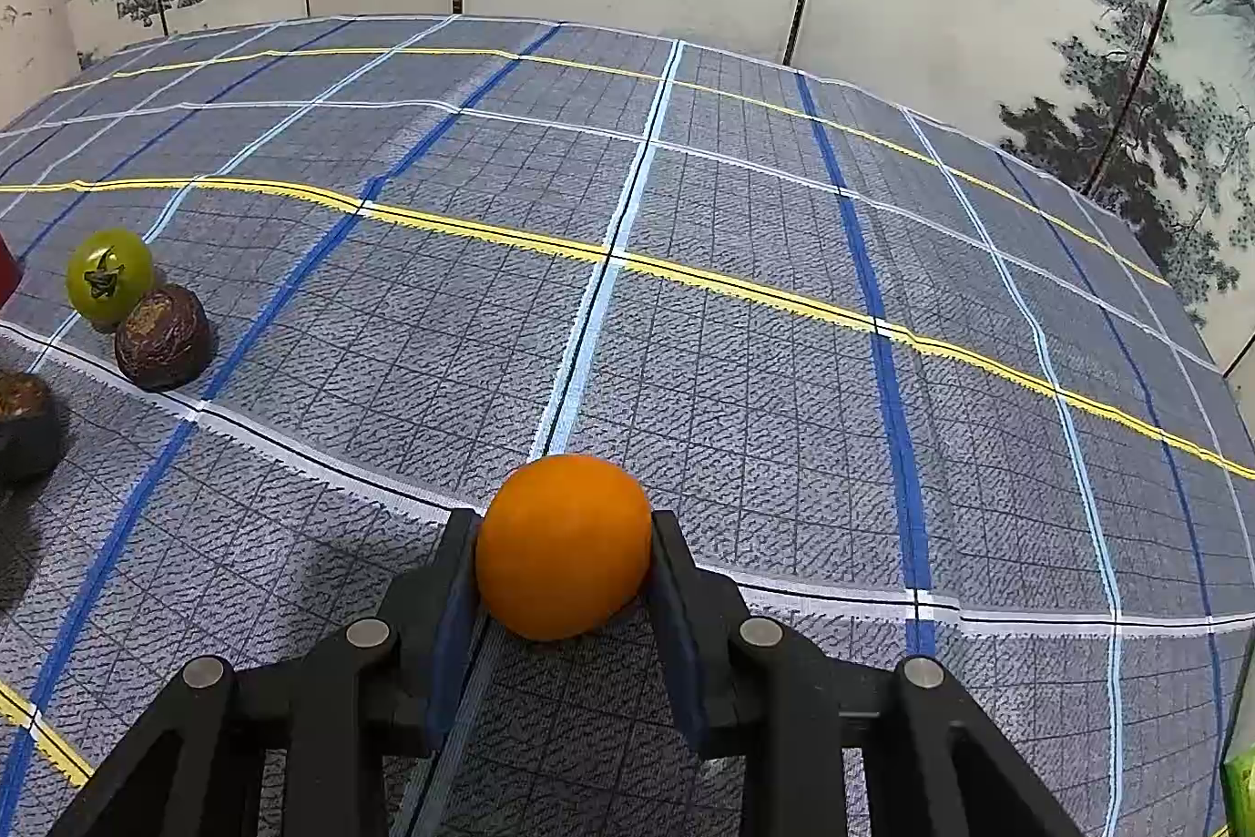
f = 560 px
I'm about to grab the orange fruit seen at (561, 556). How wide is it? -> 1.3 inches
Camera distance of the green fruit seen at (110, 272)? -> 5.8 inches
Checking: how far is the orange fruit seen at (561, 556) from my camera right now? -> 3.8 inches
